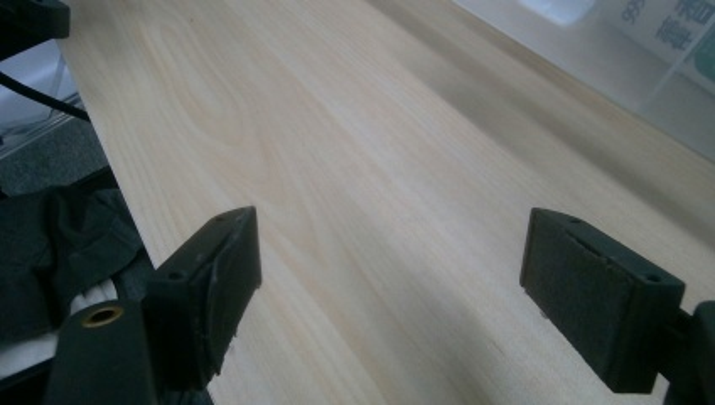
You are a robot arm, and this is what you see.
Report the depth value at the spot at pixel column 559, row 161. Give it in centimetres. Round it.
16
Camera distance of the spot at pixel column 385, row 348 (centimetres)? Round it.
14
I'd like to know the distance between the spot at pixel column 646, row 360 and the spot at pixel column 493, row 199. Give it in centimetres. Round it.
10
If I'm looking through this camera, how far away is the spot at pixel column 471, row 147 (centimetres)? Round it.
17
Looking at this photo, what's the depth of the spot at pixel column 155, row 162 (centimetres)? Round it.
19
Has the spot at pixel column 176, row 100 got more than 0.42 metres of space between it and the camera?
no
